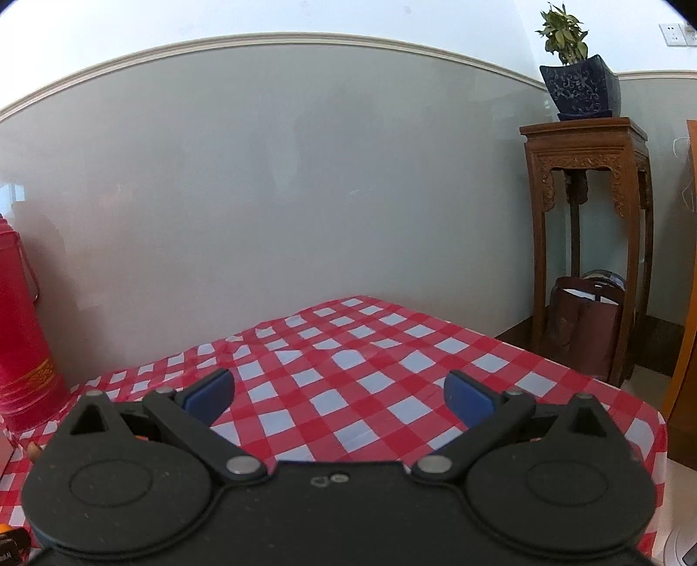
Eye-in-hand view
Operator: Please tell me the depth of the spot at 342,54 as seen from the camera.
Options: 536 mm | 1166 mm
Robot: 536 mm
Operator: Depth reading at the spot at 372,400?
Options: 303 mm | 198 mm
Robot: 303 mm
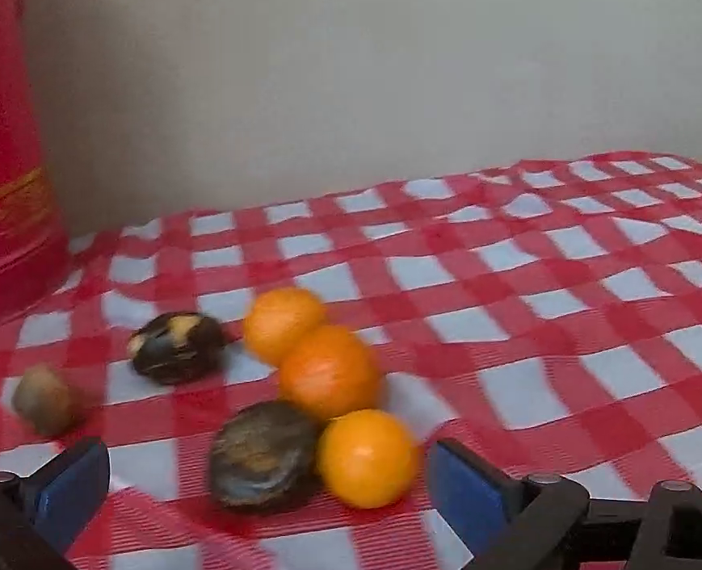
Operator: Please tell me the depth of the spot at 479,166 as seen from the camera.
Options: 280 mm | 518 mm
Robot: 518 mm
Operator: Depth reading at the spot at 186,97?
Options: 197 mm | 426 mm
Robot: 426 mm
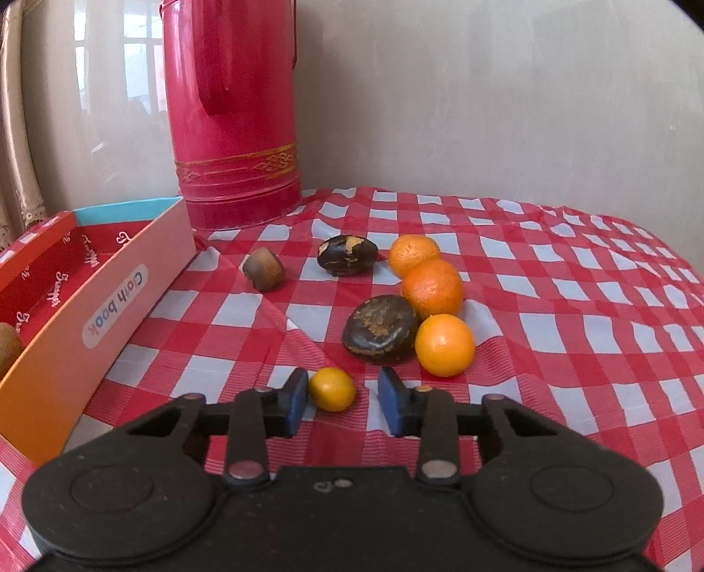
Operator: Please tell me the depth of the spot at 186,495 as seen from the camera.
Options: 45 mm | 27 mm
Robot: 45 mm
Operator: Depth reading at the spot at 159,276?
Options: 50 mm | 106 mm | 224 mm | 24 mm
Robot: 224 mm
